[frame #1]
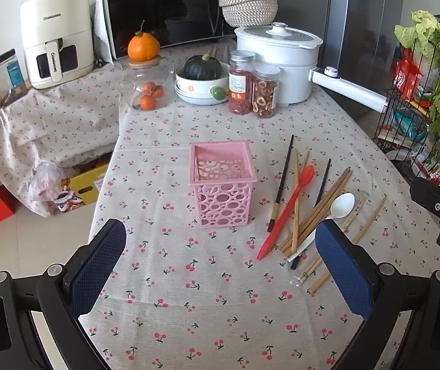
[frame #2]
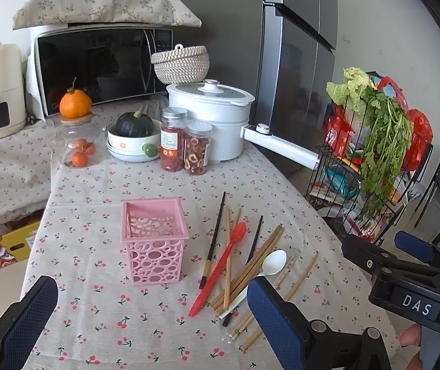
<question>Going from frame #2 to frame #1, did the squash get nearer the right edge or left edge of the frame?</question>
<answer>right edge</answer>
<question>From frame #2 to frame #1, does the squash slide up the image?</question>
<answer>yes</answer>
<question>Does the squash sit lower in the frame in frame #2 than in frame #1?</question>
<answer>yes</answer>
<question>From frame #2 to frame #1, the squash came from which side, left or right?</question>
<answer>left</answer>
